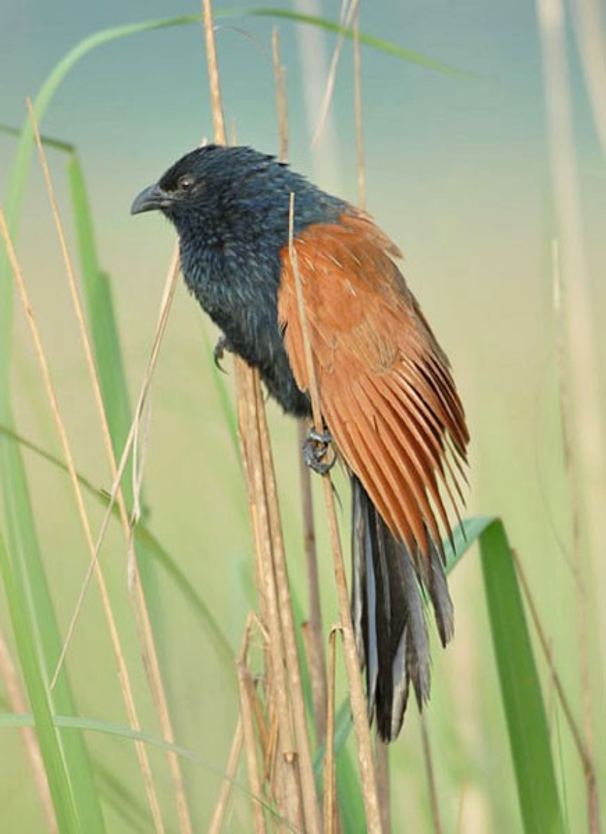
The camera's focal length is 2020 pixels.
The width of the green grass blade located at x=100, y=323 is 1.3 cm.
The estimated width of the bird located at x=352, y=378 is 8.7 cm.
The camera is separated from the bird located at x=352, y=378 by 103.9 cm.
